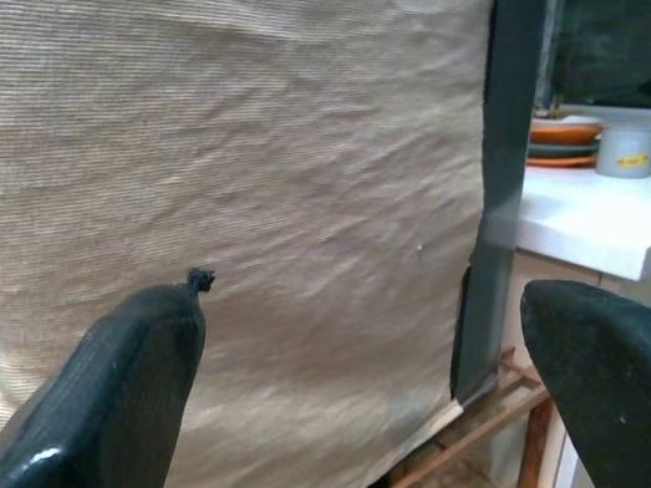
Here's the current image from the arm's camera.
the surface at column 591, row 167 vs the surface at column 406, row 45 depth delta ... 23 inches
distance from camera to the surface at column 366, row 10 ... 11 inches
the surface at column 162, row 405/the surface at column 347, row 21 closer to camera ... The surface at column 162, row 405
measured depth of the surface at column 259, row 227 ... 11 inches
